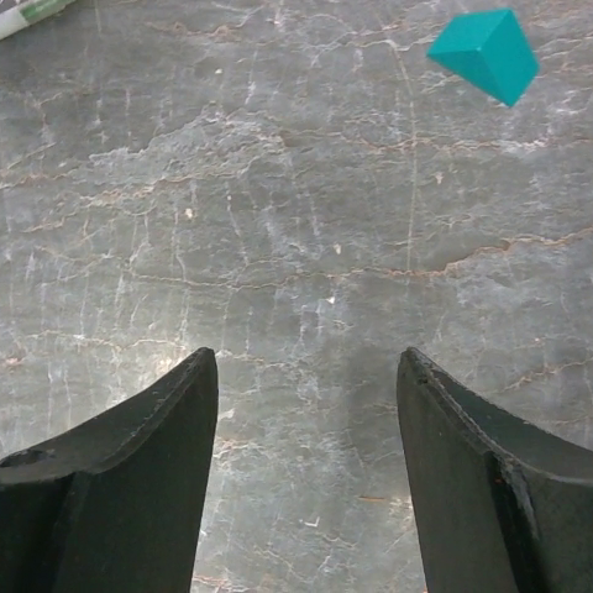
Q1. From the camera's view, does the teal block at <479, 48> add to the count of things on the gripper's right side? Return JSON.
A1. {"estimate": "yes"}

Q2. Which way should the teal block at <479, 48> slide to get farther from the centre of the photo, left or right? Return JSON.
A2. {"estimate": "right"}

